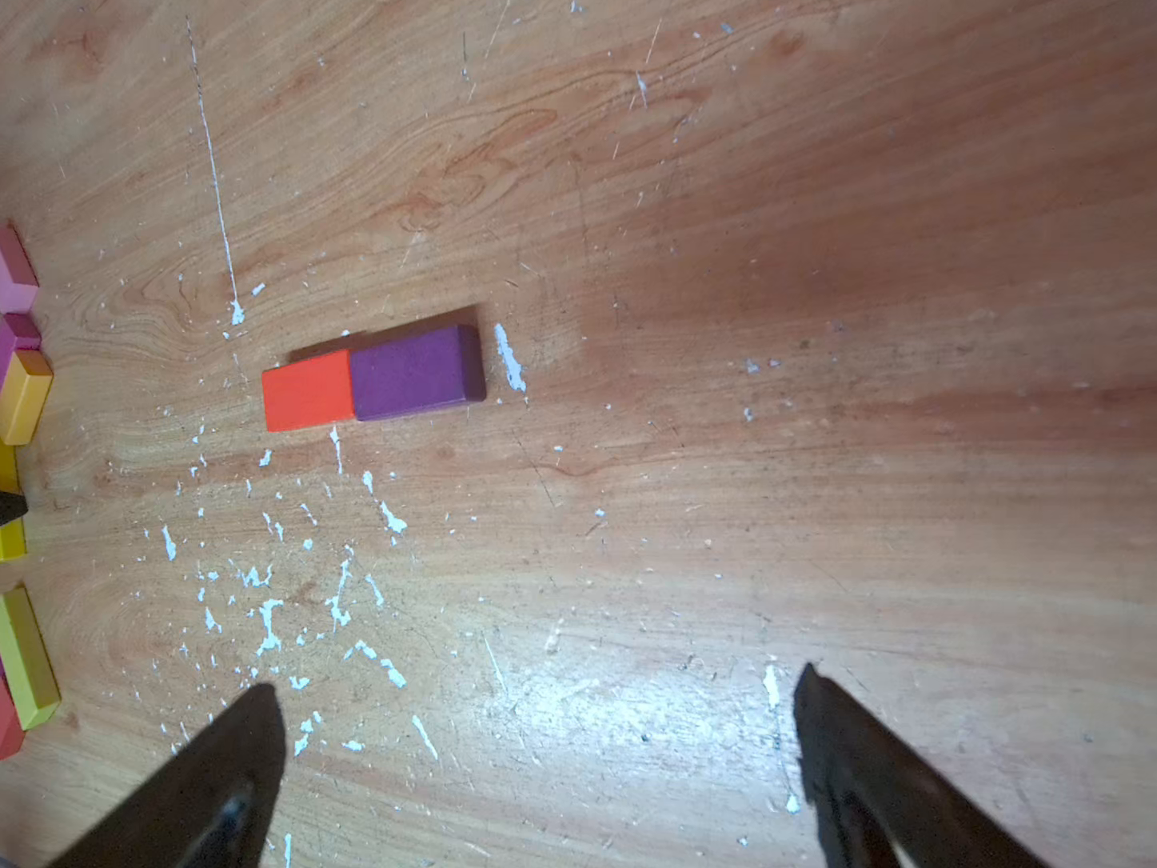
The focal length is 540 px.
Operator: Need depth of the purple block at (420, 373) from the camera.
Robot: 8.7 inches
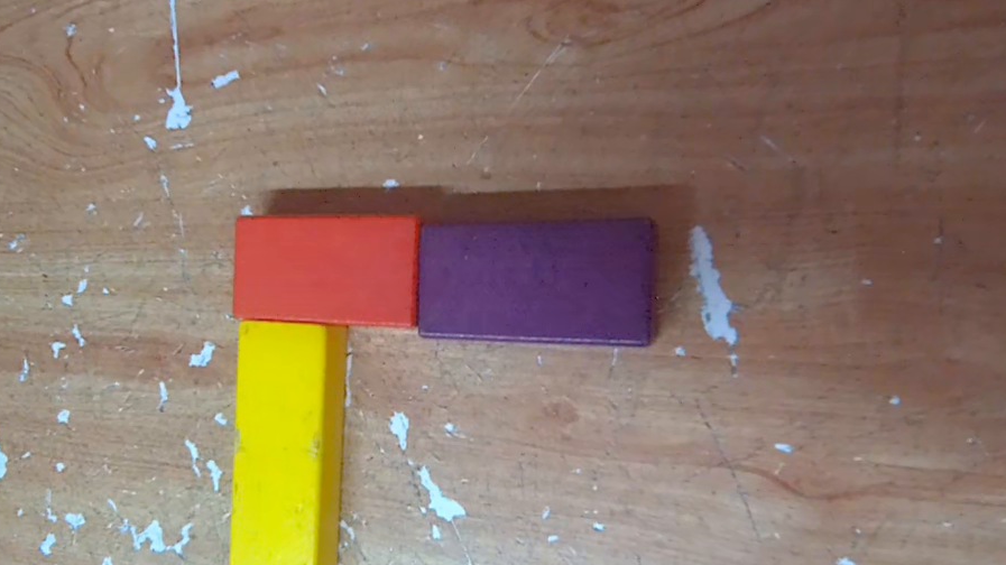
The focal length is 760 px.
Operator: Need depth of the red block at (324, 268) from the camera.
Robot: 8.4 inches
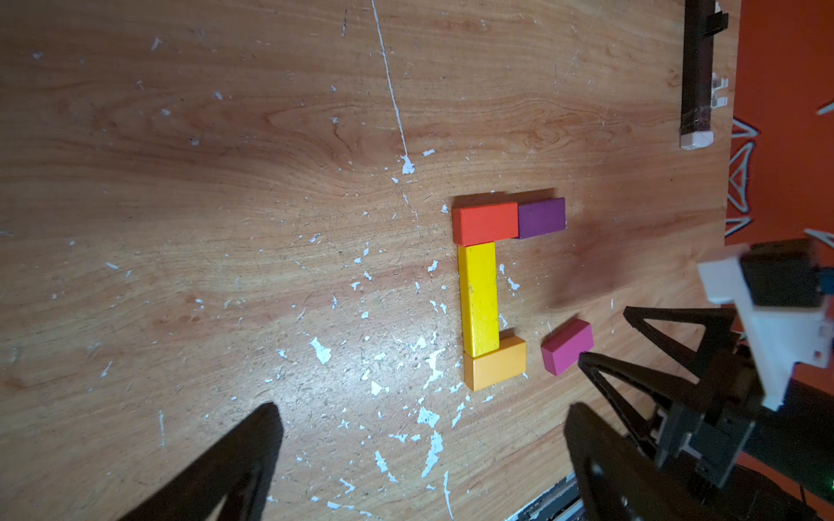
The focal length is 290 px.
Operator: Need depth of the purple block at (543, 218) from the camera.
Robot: 10.5 inches
